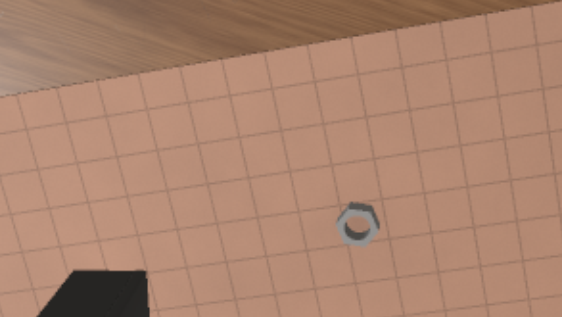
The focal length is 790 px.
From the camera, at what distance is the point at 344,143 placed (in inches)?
10.50

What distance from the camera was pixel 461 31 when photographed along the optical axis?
0.248m

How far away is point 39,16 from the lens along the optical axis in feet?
0.904

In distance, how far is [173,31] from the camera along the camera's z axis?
0.268m

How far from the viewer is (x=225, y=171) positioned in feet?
0.912

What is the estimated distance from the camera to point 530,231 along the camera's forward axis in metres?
0.264

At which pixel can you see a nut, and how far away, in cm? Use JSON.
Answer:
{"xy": [353, 235], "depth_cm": 27.2}
